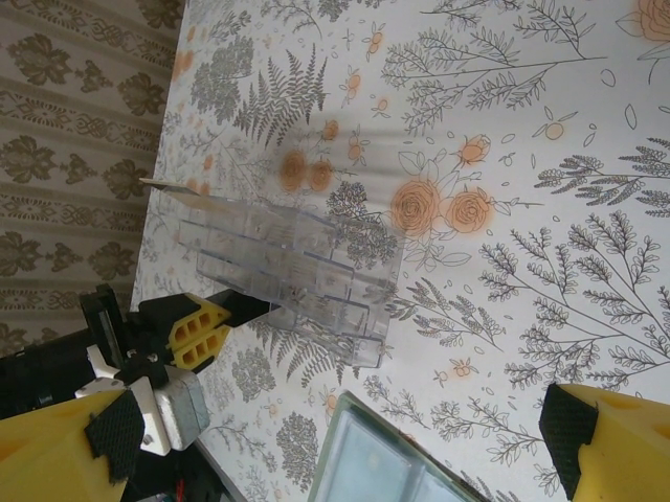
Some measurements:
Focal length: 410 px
Of the spot at (229, 187) and the spot at (564, 96), which has the smaller depth? Answer: the spot at (564, 96)
Of the spot at (86, 433) and the spot at (257, 93), which has the smaller depth? Answer: the spot at (86, 433)
Of the spot at (643, 63) and the spot at (244, 94), which has the smaller depth? Answer: the spot at (643, 63)
Depth reading at the spot at (530, 289), in cm? Answer: 23 centimetres
Calculate the distance from the spot at (530, 289) to the spot at (229, 187). Report lengths in cm. Answer: 35 centimetres
distance from the spot at (564, 96) to the spot at (244, 94), in cm? Answer: 35 centimetres
